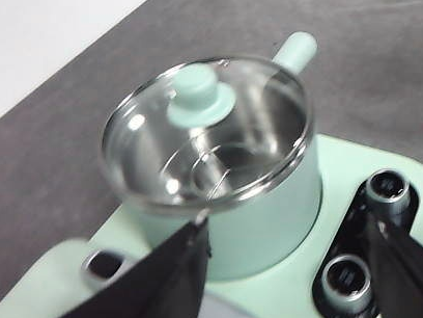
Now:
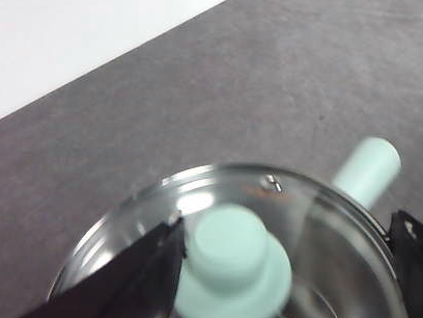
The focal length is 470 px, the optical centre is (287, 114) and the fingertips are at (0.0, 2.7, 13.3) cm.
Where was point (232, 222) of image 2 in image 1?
[195, 69]
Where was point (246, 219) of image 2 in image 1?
[203, 68]
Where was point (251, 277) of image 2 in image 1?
[209, 95]
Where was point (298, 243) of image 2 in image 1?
[247, 97]
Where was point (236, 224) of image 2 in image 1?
[198, 69]
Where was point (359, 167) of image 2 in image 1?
[287, 52]
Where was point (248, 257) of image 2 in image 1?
[205, 82]
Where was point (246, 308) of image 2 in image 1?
[210, 113]
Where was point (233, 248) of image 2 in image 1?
[196, 81]
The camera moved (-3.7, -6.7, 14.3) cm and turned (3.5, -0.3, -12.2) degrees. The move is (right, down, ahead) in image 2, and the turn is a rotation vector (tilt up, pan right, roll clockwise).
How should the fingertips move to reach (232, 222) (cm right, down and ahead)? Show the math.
In image 1: (195, 69)
Lens distortion: small
With the camera's turn undone = (195, 69) rotated by (-3.5, 0.3, 12.2) degrees = (206, 80)
Disparity in y = 80 − 222 = -142 px
Pixels from centre = 80 − 114 = -34 px
Depth = (focal length × move down − pixels from centre × move ahead) / disparity = (470 × (-6.7) − (-34) × 14.3) / (-142) = (-3149 − (-486.2)) / (-142) = -2662.8 / (-142) = 18.8 cm
Right of the camera = (x − centre x) × depth / focal length = (232 − 287) × 18.8 / 470 = -2.2 cm
Down from the camera = (y − centre y) × depth / focal length = (222 − 114) × 18.8 / 470 = 4.3 cm
From the fingertips = (right, down, depth) − fingertips = (-2.2, 4.3, 18.8) − (0.0, 2.7, 13.3) = (-2.2, 1.6, 5.5) cm
Would closing now pinch that exact spot? no
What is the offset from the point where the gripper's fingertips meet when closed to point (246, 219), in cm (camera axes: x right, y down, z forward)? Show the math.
In image 1: (203, 68)
Lens distortion: small
With the camera's turn undone = (203, 68) rotated by (-3.5, 0.3, 12.2) degrees = (214, 80)
Disparity in y = 80 − 219 = -139 px
Pixels from centre = 80 − 114 = -34 px
Depth = (focal length × move down − pixels from centre × move ahead) / disparity = (470 × (-6.7) − (-34) × 14.3) / (-139) = (-3149 − (-486.2)) / (-139) = -2662.8 / (-139) = 19.2 cm
Right of the camera = (x − centre x) × depth / focal length = (246 − 287) × 19.2 / 470 = -1.7 cm
Down from the camera = (y − centre y) × depth / focal length = (219 − 114) × 19.2 / 470 = 4.3 cm
From the fingertips = (right, down, depth) − fingertips = (-1.7, 4.3, 19.2) − (0.0, 2.7, 13.3) = (-1.7, 1.6, 5.9) cm
Would closing now pinch that exact spot? no
